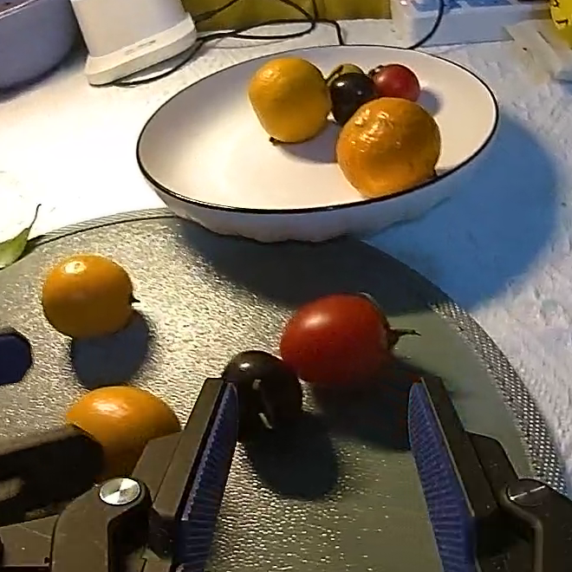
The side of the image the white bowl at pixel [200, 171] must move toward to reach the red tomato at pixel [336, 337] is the right.
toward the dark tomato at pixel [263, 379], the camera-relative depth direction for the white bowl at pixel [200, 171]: closer
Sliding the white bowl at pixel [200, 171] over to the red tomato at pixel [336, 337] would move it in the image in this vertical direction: down.
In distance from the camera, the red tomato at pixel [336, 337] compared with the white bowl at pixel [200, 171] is closer.
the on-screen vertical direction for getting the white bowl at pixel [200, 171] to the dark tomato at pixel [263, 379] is down
